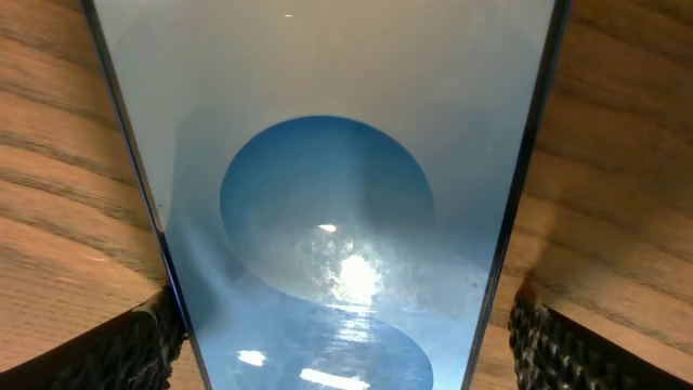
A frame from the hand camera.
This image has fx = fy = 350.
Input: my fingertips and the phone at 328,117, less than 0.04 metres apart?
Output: no
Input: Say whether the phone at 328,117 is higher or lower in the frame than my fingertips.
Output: higher
